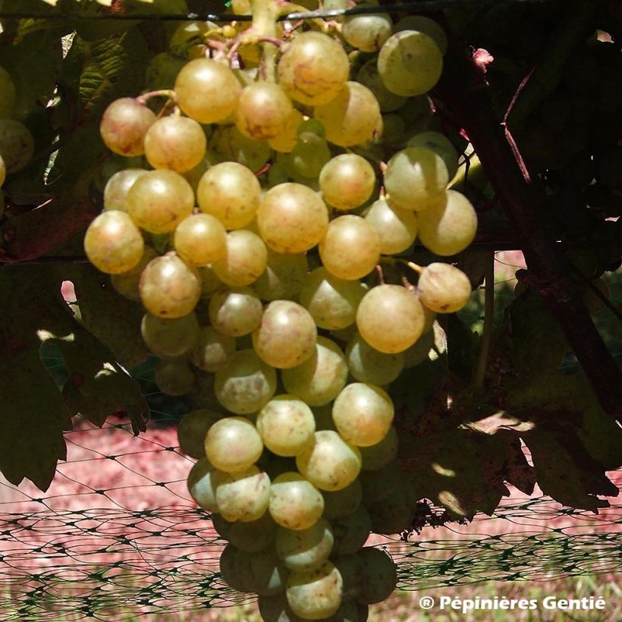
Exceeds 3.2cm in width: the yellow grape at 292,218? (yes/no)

no

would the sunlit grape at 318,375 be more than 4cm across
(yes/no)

no

